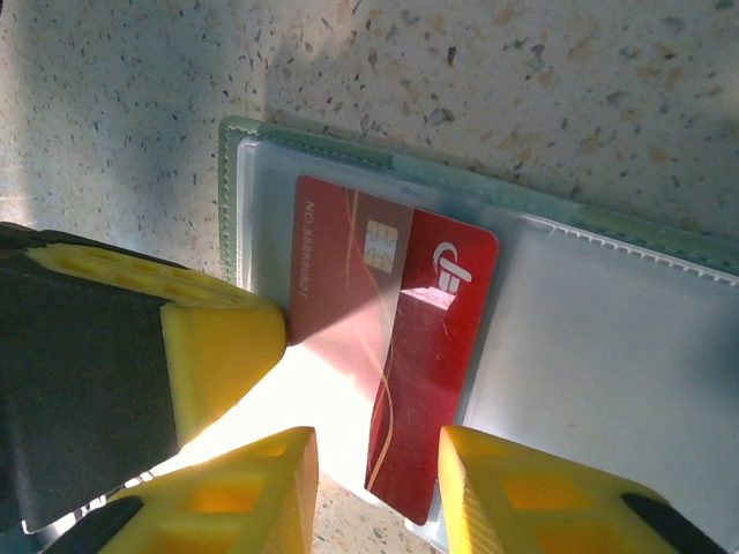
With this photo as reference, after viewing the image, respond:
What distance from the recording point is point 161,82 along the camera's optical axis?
156 millimetres

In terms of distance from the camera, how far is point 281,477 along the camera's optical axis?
0.227 ft

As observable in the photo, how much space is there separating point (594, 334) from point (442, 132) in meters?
0.05

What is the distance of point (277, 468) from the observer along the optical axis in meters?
0.07

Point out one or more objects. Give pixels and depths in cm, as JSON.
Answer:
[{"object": "red credit card", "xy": [404, 334], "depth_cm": 10.9}]

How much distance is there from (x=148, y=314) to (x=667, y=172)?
102mm

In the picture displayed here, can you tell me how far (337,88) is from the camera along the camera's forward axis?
11.2 centimetres

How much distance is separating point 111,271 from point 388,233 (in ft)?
0.22

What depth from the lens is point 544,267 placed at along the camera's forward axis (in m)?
0.09

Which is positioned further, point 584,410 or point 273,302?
point 273,302

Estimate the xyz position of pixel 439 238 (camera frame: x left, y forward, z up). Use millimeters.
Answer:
(-15, 97, 9)

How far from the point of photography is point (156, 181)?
176 mm

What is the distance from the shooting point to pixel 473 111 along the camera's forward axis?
0.09 meters

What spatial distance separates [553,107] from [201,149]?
11.5cm

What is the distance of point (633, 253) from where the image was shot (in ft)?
0.25

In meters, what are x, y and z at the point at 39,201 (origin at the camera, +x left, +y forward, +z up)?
(0.193, 0.261, 0.047)

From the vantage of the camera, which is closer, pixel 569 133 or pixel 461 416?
pixel 569 133

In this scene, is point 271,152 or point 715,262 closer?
point 715,262
